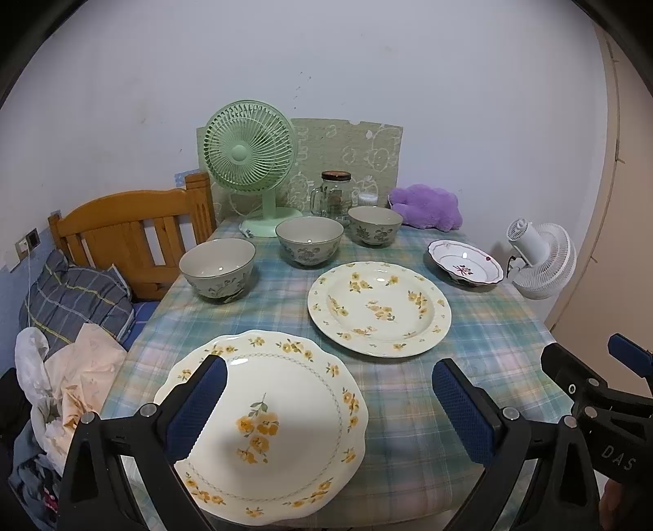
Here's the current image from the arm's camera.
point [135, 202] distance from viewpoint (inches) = 24.9
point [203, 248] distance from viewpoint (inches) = 15.5
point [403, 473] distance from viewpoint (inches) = 7.3
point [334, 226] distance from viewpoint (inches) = 19.1
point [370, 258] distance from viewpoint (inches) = 20.3
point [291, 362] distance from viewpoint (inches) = 10.9
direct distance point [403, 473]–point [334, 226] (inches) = 16.8
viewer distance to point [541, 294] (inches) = 23.5
